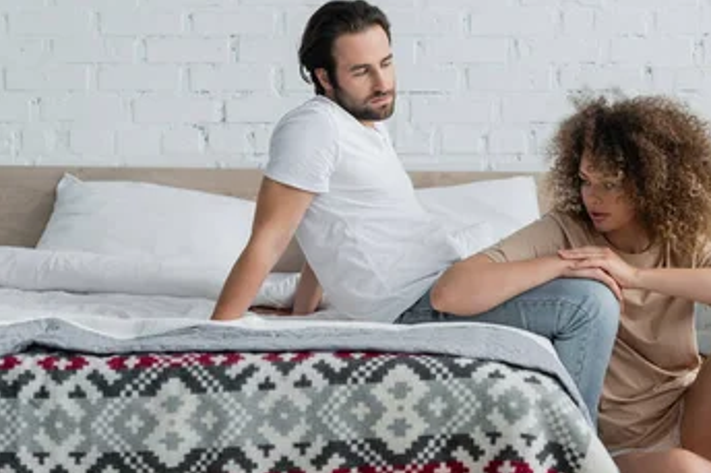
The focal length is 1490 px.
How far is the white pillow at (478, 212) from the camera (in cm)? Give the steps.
Opposite edges: (420, 202), (537, 187)
Actual size ≈ 31.3 cm
Size in pixels = √((537 − 420)² + (202 − 187)²) = 118 px
Distance = focal length × actual size / size in pixels = 1490 × 31.3 / 118 = 395.2 cm
